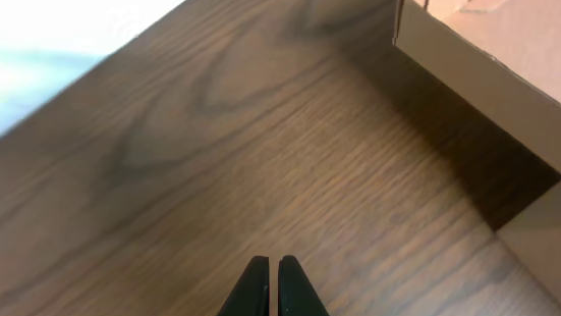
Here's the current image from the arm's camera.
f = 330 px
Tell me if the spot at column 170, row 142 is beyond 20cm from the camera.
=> yep
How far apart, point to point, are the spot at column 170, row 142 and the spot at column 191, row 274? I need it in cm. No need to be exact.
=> 11cm
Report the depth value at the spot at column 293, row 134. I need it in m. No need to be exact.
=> 0.27m
